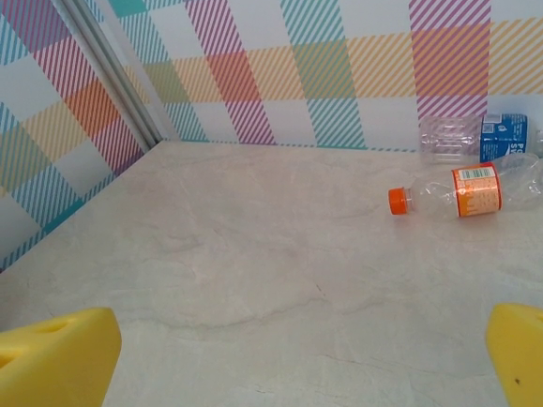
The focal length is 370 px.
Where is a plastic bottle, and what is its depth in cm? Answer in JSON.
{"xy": [513, 182], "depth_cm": 36.6}
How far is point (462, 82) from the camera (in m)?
0.461
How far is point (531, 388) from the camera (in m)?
0.077
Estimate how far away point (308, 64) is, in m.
0.548
